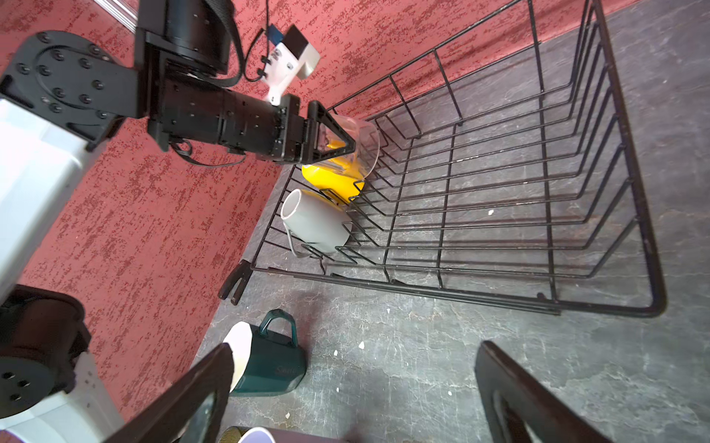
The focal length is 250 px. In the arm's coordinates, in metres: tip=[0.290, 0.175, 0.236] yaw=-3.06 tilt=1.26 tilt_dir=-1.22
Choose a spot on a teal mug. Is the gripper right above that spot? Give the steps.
Teal mug: pixel (267, 356)
Spot straight below the gripper: (510, 408)
Gap right in the image ≈ -0.257 m
Gap up in the image ≈ 0.059 m
Image right, in the arm's axes = (cos(yaw), sin(yaw)) = (cos(-3.06), sin(-3.06)) = (-0.997, -0.082)
Image up, in the arm's axes = (-sin(yaw), cos(yaw)) = (0.082, -0.997)
Move = gap right × image right + gap up × image up = -0.257 × (-0.997, -0.082) + 0.059 × (0.082, -0.997) = (0.261, -0.038) m
Goal = tip + move = (0.290, 0.175) + (0.261, -0.038) = (0.551, 0.137) m
Distance to move = √(0.261² + (-0.038)²) = 0.264 m
Lined up (within 0.02 m)? 0.264 ≥ 0.02, so no
